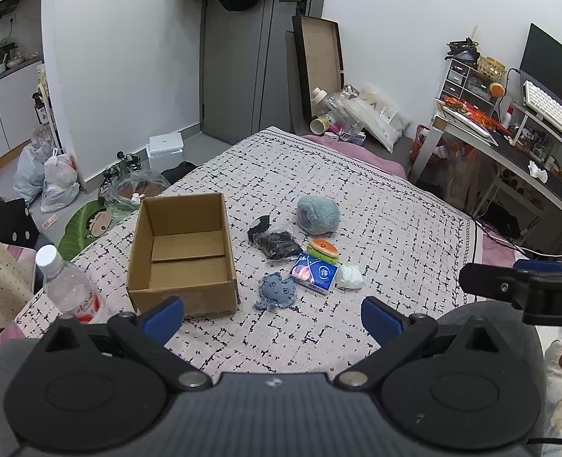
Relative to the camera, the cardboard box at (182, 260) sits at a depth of 47.8cm.
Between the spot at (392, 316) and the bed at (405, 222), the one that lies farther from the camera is the bed at (405, 222).
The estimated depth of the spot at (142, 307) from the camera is 34.4cm.
